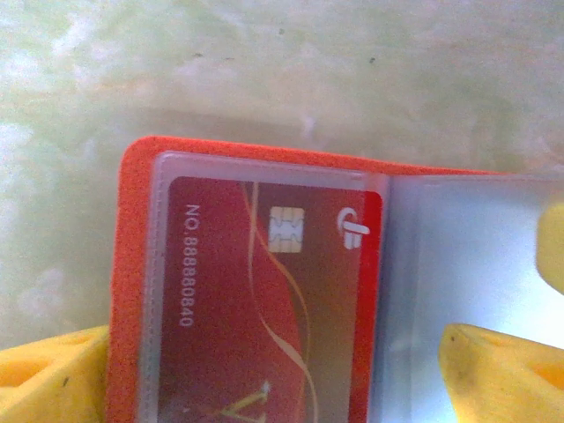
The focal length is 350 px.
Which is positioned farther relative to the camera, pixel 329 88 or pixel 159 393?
pixel 329 88

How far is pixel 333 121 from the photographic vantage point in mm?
102

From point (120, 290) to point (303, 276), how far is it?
4.2 cm

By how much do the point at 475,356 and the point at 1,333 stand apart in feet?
0.383

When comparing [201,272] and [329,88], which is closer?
[201,272]

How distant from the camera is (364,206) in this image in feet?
0.297

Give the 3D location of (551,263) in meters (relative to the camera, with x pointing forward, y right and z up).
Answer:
(0.065, 0.051, -0.010)

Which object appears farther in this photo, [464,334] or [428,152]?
[428,152]

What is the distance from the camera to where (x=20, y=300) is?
8.9 cm

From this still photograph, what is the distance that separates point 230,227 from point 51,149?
5.3 cm

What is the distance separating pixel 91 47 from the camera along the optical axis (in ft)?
0.296

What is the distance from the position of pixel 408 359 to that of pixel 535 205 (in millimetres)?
55

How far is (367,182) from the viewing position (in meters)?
0.091

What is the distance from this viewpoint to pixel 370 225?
0.300 ft

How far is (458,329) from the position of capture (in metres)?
0.086

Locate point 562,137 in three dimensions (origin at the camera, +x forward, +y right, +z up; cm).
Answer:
(11.7, 9.6, 2.5)

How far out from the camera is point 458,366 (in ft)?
0.274

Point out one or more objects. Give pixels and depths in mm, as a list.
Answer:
- tabletop [352, 70]: 103 mm
- card holder [133, 263]: 75 mm
